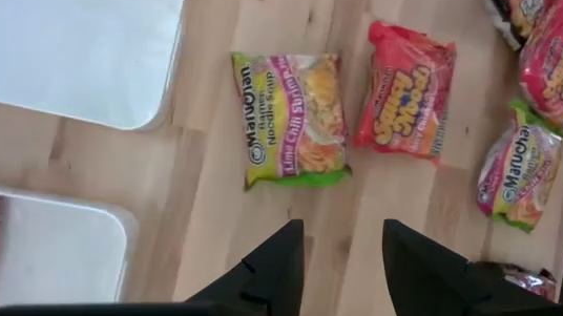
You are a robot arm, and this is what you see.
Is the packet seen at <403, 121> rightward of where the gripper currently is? Yep.
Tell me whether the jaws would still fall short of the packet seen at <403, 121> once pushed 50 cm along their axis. Nope.
